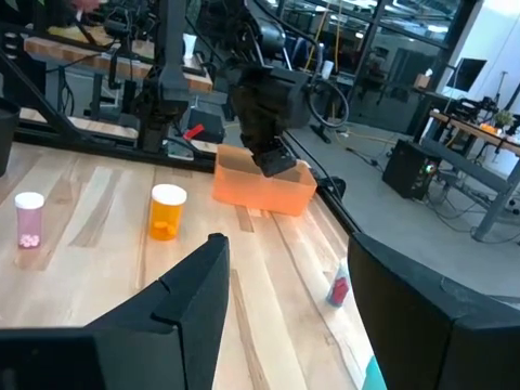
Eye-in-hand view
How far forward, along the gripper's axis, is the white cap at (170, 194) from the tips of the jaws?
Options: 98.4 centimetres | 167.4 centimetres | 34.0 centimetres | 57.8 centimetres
34.0 centimetres

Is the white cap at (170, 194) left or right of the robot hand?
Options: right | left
left

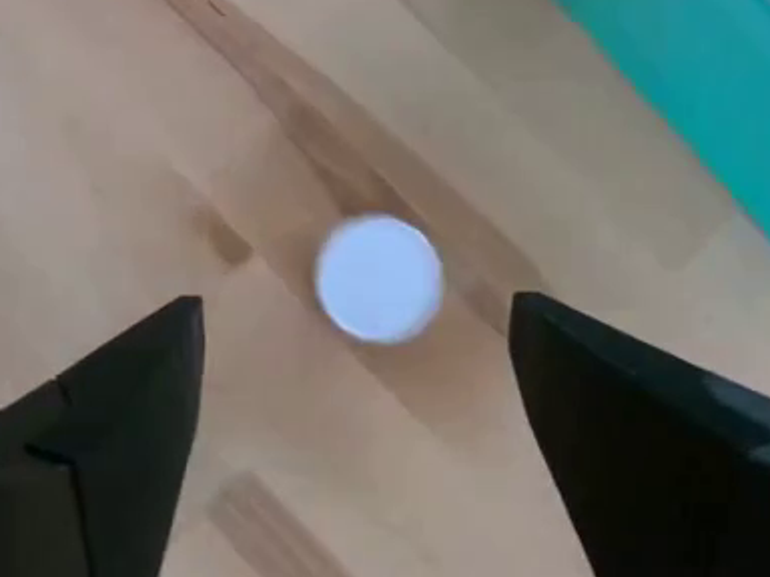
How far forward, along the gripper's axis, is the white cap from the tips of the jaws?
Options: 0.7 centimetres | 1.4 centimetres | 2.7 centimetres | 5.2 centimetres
2.7 centimetres

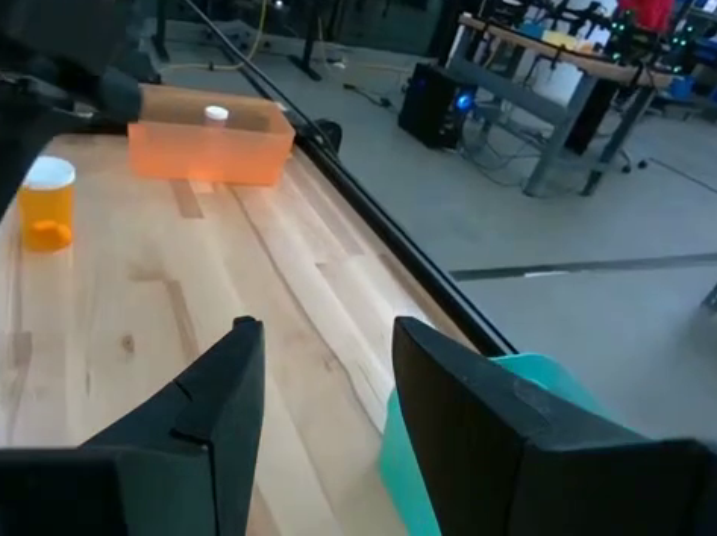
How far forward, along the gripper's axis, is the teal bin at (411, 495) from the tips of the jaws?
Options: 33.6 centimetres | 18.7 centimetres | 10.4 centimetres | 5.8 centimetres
10.4 centimetres

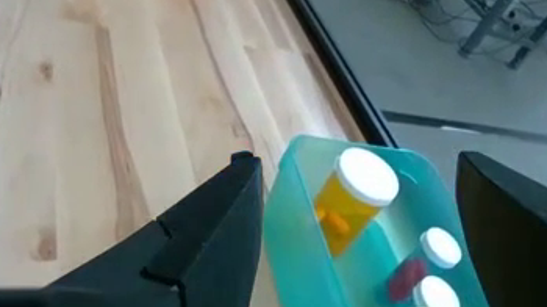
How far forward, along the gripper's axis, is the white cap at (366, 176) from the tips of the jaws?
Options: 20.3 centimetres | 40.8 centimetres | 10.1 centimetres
20.3 centimetres

